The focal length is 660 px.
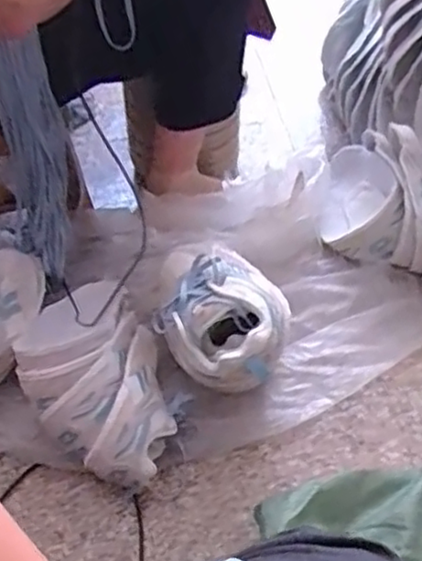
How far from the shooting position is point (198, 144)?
1.14 m

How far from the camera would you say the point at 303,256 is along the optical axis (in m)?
1.16

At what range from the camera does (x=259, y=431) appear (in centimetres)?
93.8

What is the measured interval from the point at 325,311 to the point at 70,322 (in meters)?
0.40

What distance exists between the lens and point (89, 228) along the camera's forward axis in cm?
110.2

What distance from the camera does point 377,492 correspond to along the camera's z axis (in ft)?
2.76

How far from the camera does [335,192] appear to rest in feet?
4.12

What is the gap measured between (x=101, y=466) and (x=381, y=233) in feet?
1.90

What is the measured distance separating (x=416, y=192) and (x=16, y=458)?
0.72 meters

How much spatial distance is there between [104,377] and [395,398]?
44.2 cm

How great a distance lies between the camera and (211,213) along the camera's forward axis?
1121 mm

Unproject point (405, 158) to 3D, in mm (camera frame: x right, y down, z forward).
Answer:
(300, -178, 1069)

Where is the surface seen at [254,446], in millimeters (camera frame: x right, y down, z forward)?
(62, 243, 923)

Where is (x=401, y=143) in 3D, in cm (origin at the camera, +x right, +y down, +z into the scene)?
(29.7, -20.1, 108.2)

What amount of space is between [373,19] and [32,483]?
98.7cm

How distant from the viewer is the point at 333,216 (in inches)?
50.03

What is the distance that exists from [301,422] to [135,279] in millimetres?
376

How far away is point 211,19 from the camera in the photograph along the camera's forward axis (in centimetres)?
104.0
